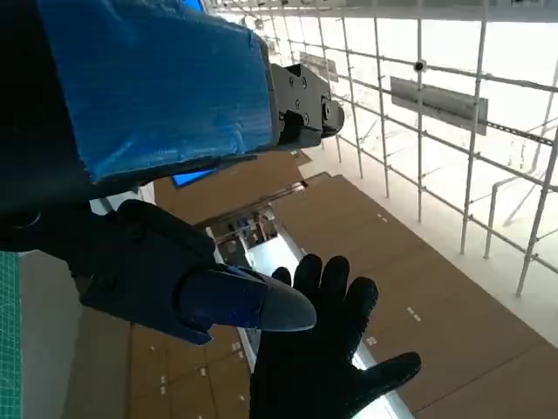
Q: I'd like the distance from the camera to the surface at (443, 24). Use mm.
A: 2574 mm
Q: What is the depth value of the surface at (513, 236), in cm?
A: 272.6 cm
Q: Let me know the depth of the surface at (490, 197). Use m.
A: 2.806 m
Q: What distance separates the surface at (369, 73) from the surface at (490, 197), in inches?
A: 69.0 in
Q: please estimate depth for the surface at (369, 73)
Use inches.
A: 141.9 in
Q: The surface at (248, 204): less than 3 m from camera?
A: No
